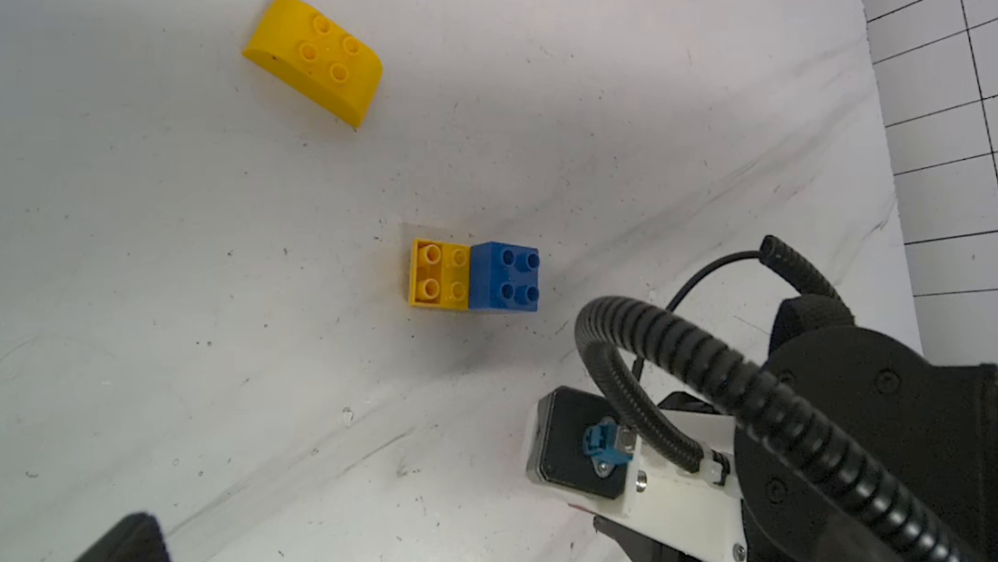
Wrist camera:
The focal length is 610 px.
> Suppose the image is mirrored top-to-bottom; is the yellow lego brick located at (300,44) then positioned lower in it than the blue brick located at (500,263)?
Yes.
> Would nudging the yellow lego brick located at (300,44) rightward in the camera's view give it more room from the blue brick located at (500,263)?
No.
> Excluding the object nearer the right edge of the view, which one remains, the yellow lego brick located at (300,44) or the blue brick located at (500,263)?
The yellow lego brick.
